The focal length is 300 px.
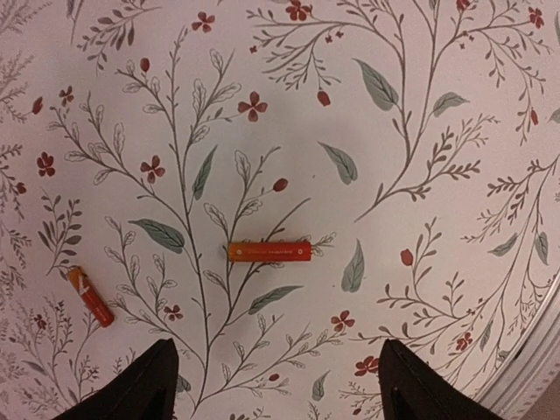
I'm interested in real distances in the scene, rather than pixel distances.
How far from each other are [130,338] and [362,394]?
0.559 feet

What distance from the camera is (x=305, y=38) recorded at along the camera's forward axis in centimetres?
13.6

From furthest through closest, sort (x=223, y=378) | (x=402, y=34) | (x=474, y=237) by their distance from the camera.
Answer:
(x=223, y=378), (x=474, y=237), (x=402, y=34)

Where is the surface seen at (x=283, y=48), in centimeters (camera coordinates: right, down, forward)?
(0.3, -8.0, 13.7)

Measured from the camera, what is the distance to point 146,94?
5.57 inches

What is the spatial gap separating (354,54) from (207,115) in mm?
82

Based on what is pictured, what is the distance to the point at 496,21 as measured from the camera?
130mm

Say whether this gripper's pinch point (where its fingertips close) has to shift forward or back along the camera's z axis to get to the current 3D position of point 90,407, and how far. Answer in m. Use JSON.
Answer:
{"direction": "back", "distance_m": 0.043}

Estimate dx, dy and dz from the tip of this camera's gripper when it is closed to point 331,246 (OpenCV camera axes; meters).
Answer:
(0.029, -0.030, 0.066)

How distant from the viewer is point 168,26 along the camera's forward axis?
13.4 centimetres

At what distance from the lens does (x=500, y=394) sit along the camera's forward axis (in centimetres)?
19.3

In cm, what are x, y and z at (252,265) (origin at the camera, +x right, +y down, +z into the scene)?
(-1.4, 3.3, 16.1)

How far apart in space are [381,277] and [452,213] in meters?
0.06

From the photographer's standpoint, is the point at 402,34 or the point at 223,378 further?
the point at 223,378

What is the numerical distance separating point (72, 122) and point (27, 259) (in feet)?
0.36

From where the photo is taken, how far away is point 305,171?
15.0cm

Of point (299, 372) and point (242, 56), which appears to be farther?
point (299, 372)

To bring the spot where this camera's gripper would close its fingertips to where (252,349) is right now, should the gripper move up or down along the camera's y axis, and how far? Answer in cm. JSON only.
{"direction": "down", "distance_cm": 3.9}

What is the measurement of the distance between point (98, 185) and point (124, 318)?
0.291 feet

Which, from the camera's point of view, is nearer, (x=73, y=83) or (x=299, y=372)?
(x=73, y=83)

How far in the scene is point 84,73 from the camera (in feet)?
0.45

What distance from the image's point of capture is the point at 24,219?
0.16 m

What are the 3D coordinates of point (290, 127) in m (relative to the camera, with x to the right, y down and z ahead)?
(0.007, -0.039, 0.146)

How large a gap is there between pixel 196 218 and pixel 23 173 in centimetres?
13.1

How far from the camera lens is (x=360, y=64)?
0.456 ft

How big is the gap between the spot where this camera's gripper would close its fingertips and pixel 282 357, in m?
0.09

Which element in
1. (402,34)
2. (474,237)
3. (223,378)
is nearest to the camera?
(402,34)
